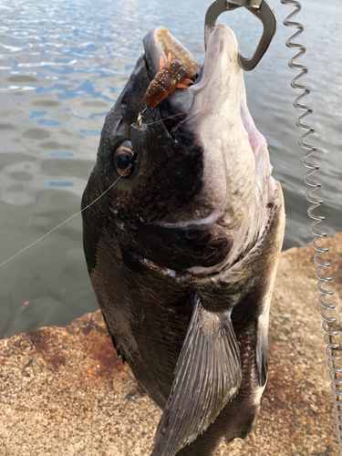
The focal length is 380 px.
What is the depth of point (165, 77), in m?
0.18
